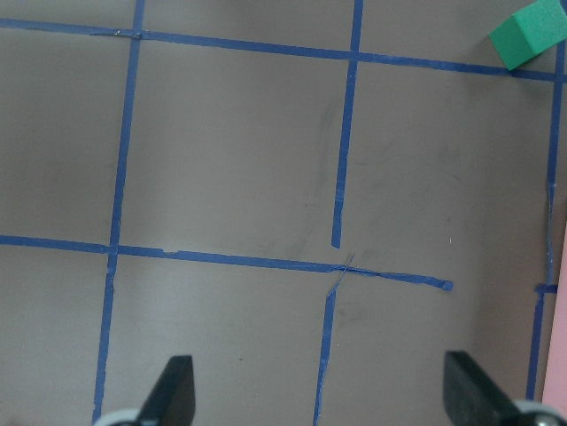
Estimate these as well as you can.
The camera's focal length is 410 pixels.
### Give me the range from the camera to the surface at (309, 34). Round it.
roughly 18 in

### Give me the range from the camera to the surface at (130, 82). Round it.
roughly 18 in

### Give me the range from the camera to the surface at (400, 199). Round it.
roughly 18 in

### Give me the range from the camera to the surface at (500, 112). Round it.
roughly 18 in

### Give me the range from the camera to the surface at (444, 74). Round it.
roughly 18 in

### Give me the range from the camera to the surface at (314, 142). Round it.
roughly 18 in

